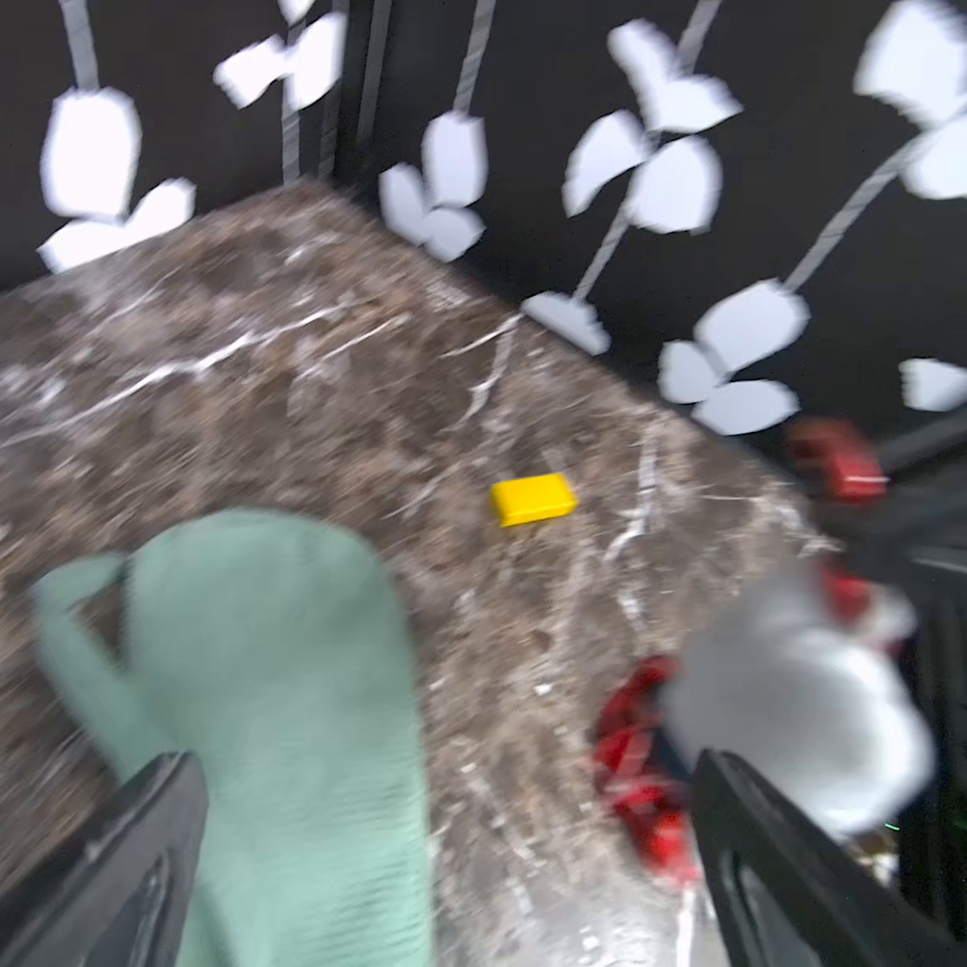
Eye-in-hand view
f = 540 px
Is the yellow block seen at column 532, row 498 left or right of the robot hand?
Answer:
right
Along the approach direction, how far must the gripper still advance to reach the yellow block seen at column 532, row 498 in m?
Answer:
0.290
